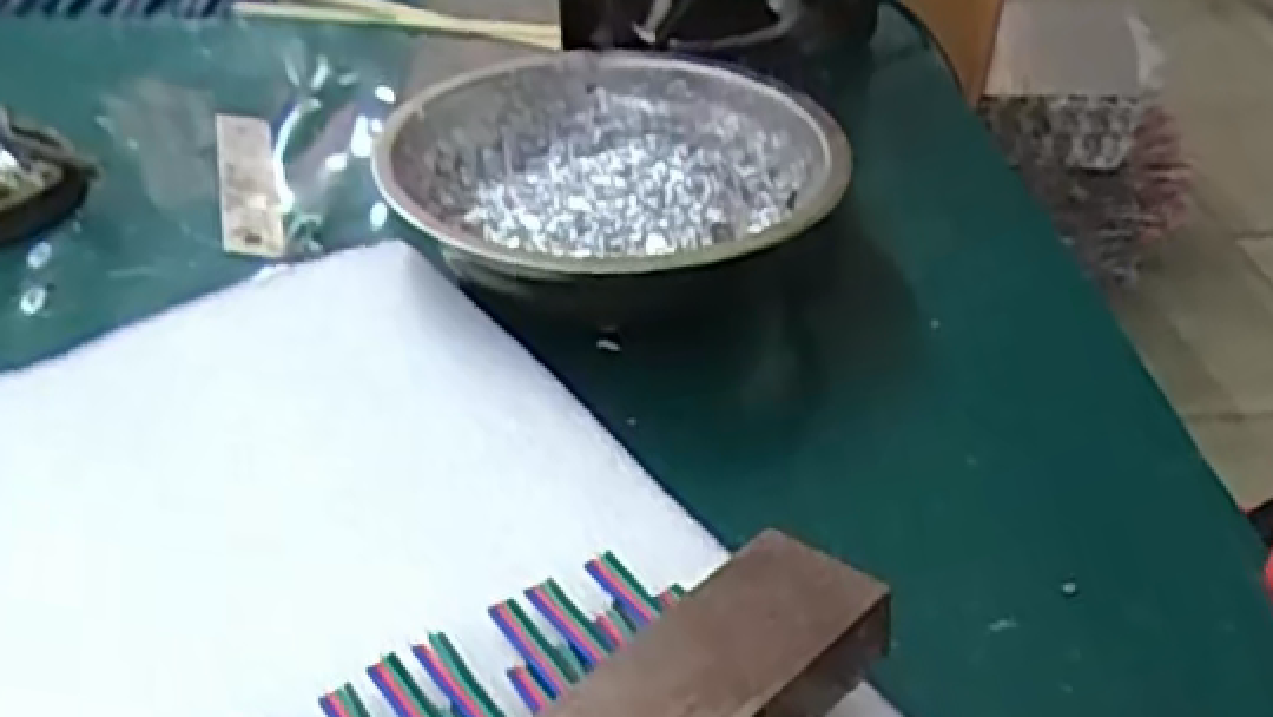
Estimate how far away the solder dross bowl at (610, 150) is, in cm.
37.9
